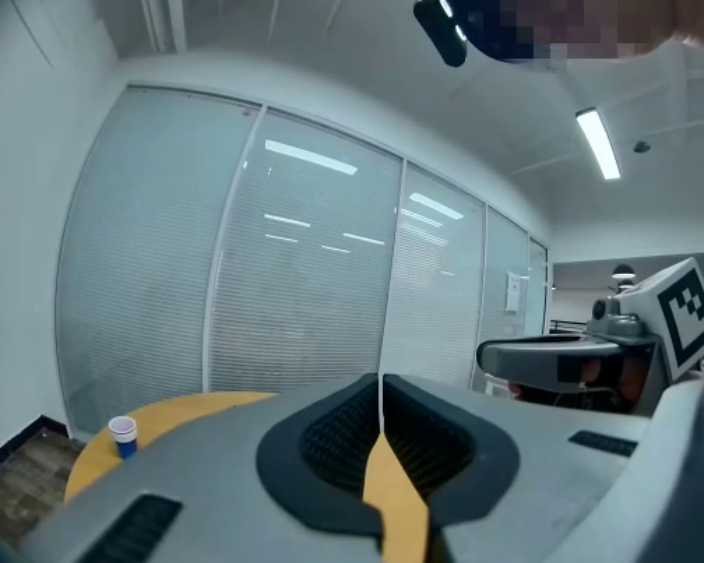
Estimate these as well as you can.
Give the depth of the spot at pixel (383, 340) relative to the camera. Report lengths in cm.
146.6 centimeters
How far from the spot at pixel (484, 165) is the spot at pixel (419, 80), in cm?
121.2 centimeters
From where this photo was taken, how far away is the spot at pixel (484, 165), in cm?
197.8 centimeters
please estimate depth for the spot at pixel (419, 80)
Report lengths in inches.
61.7 inches
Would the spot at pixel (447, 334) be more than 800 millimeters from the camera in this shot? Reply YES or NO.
YES
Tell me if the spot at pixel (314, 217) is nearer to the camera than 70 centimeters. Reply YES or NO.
NO
